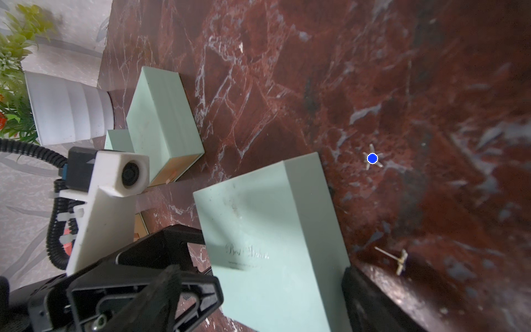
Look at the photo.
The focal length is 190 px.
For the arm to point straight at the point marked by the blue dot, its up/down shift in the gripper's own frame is 2.0 inches up.
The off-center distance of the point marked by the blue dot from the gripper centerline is 2.2 inches to the right.
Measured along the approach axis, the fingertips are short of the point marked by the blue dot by 0.9 inches.
